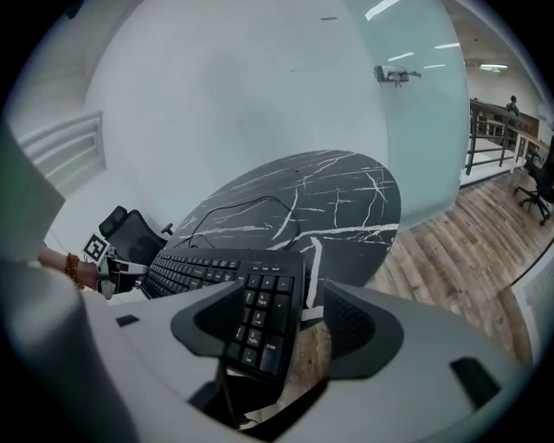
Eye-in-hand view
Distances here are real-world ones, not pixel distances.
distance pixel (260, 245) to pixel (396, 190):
27.5 cm.
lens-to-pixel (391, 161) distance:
52.8 cm.
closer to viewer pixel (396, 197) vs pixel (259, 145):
Pixel (396, 197).
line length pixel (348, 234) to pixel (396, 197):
12.5 cm.
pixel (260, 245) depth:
22.6 cm.
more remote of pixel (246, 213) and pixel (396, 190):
Pixel (246, 213).
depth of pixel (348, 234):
17.4 cm.
